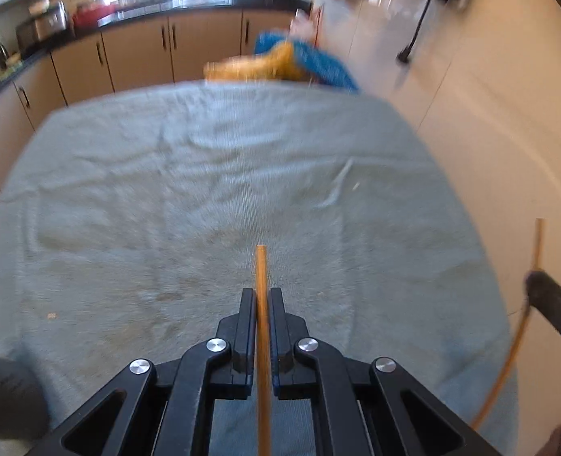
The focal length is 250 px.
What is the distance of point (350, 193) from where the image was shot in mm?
268

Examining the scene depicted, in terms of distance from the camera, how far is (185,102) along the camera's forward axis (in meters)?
0.328

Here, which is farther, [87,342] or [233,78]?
[233,78]

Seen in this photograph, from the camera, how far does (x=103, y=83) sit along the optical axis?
3.137 feet

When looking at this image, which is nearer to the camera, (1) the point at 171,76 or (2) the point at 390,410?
(2) the point at 390,410

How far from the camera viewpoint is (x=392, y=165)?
31.3 cm

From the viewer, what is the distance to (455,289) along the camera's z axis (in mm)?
221

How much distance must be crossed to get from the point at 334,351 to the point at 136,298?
0.165m

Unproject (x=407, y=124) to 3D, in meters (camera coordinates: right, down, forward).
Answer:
(0.247, -0.198, 0.403)

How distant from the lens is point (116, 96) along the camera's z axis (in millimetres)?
329

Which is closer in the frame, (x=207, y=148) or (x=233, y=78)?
(x=207, y=148)

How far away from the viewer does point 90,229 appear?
0.194m

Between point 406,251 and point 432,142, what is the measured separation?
14.68 inches

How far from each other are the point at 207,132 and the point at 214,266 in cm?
18.4

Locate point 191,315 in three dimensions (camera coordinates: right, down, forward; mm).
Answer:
(-67, 67, 173)

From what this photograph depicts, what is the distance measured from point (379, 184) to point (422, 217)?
0.224ft

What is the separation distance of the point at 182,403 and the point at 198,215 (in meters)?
0.191

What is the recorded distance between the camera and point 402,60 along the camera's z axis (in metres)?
0.445

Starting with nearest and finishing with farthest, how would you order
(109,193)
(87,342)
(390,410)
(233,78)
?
1. (390,410)
2. (87,342)
3. (109,193)
4. (233,78)

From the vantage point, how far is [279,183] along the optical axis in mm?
259

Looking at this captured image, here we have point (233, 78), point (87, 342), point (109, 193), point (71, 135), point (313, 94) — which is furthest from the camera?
point (233, 78)

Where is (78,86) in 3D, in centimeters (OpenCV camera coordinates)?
(-114.0, -83.0, 89.5)

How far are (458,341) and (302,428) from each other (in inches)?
6.97
